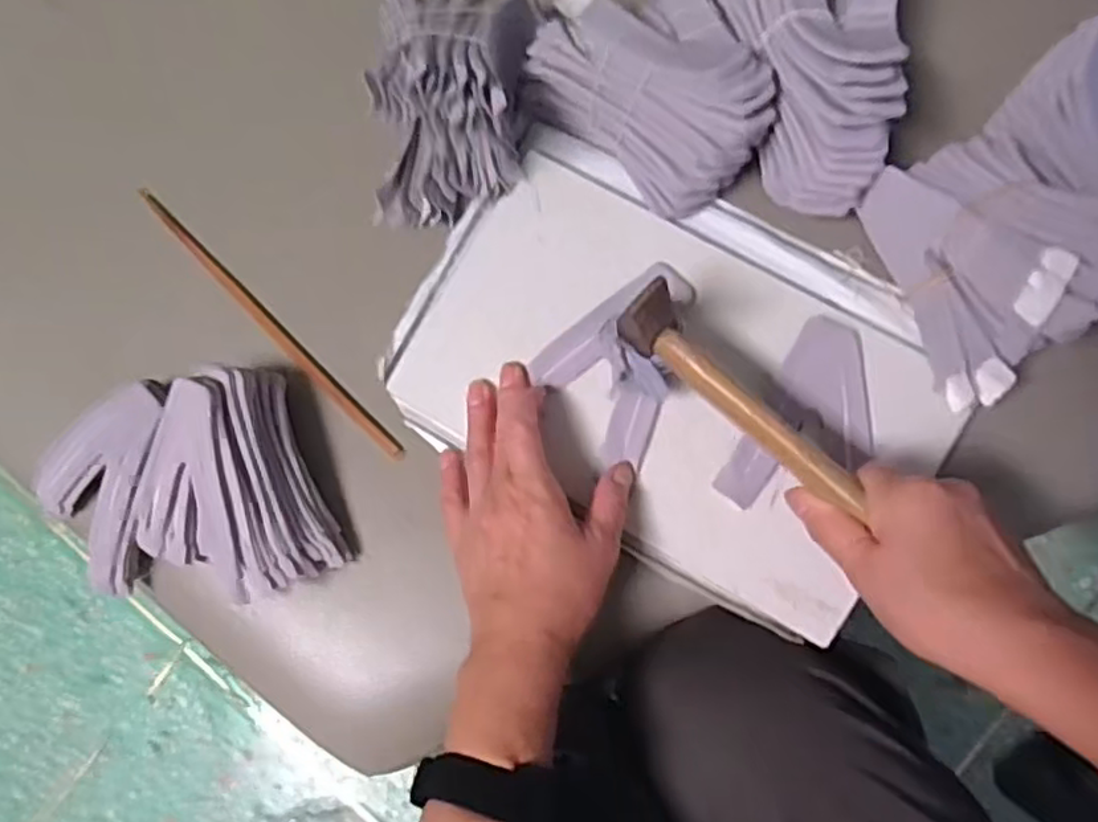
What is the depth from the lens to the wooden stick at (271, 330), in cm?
50.5
